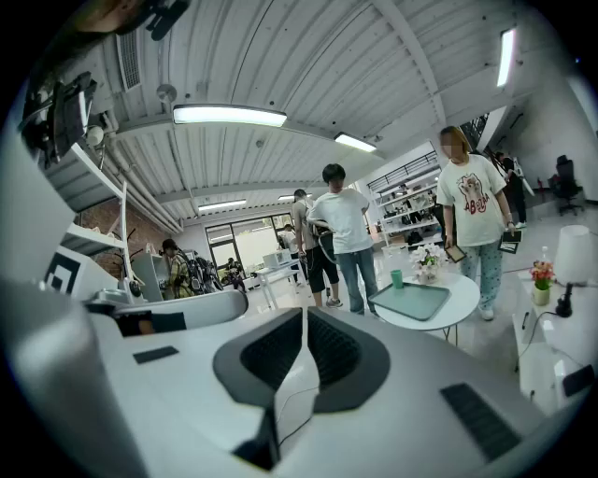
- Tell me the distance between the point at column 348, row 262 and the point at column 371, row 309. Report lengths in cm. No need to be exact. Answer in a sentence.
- Between the point at column 348, row 262 and the point at column 371, row 309, the distance is 66 cm.
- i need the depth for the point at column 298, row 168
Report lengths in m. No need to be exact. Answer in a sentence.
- The distance between the lens and the point at column 298, row 168 is 3.33 m.
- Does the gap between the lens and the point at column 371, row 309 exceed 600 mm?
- Yes
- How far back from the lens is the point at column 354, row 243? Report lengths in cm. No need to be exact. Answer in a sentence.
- In camera coordinates, the point at column 354, row 243 has a depth of 123 cm.
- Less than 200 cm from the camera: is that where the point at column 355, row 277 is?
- Yes
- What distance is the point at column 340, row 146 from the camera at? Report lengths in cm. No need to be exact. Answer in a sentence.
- Looking through the camera, the point at column 340, row 146 is about 274 cm away.
